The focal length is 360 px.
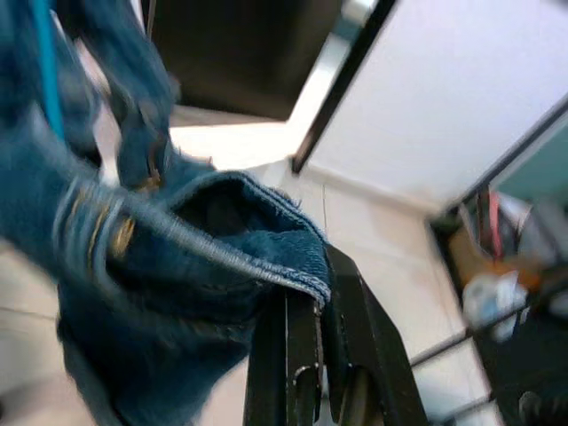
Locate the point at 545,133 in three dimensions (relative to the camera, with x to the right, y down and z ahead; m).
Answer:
(0.918, -0.258, 1.259)

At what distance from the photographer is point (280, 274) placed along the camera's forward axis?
7.8 centimetres

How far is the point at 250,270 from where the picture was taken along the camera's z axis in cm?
7.9

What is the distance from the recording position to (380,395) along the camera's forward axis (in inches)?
2.51

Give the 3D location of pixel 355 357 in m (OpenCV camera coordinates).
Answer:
(0.013, 0.028, 0.066)

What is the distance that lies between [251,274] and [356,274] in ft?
0.079

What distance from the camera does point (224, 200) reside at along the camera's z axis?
110 millimetres

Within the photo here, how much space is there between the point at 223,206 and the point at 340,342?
0.058 m

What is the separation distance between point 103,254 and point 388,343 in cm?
6.1

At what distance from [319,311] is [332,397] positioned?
1.6 cm

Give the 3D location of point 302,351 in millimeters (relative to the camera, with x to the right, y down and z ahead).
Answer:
(4, 27, 69)

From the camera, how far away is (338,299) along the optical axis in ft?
0.247

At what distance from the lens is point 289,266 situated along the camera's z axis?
7.9 centimetres

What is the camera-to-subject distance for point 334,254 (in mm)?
86

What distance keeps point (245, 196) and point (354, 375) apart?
57 millimetres

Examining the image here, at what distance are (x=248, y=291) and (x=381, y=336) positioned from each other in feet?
0.101

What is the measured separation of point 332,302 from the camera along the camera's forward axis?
0.075 m

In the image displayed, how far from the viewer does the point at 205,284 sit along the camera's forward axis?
3.40 inches
